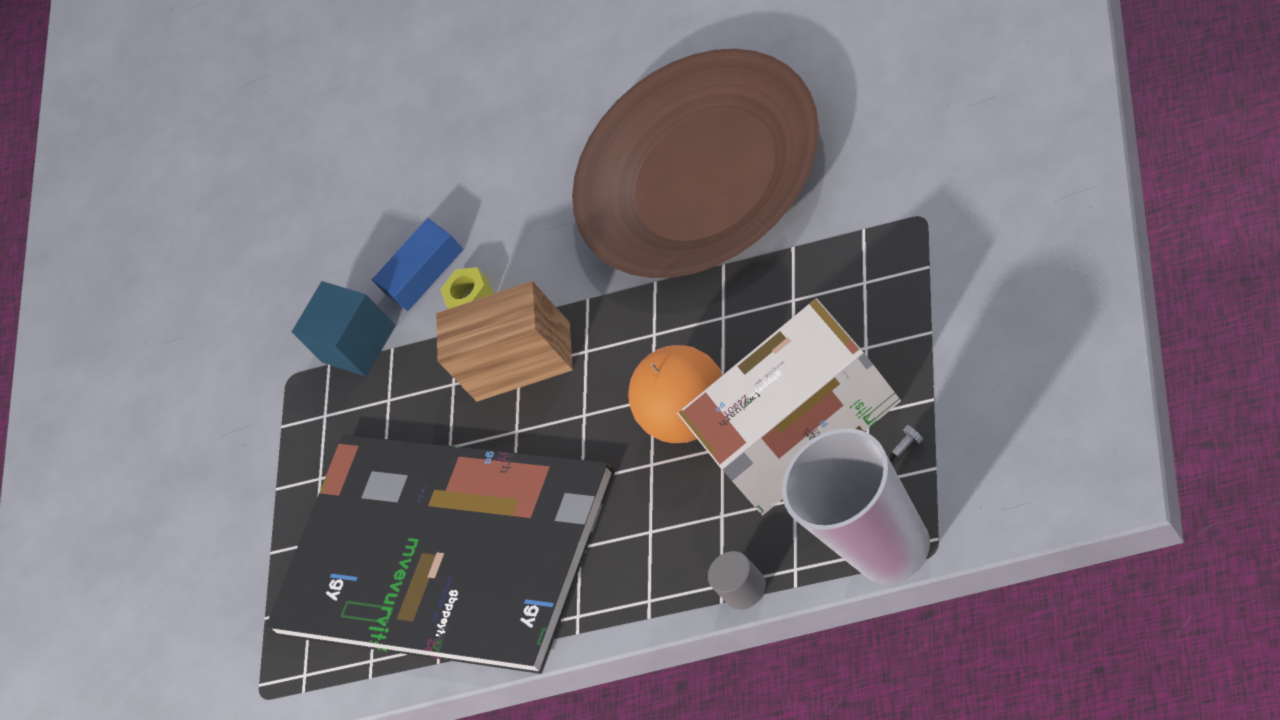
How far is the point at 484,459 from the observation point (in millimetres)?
2446

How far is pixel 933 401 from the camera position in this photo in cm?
231.7

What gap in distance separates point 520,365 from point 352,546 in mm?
174

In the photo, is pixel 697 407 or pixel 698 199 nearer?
pixel 697 407

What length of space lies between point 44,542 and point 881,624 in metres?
0.806

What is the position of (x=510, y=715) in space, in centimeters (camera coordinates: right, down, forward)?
(-11.9, 32.6, 319.6)

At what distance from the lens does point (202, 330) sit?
2.653 meters

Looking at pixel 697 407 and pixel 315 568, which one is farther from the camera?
pixel 315 568

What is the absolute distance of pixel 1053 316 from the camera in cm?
230.9

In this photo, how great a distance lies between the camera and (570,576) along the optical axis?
237.1 centimetres

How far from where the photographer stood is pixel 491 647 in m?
2.360

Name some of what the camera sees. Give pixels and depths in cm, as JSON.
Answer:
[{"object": "plate", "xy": [695, 163], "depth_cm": 251.2}, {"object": "book", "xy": [442, 551], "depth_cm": 242.1}]

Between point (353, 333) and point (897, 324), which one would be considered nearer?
point (897, 324)

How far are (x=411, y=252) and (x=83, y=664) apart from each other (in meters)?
0.384

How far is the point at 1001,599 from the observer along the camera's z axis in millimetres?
3026

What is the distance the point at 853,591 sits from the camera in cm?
226.9

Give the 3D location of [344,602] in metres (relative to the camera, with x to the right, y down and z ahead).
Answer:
(-0.207, 0.169, 2.437)

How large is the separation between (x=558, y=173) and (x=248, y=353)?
0.896 ft
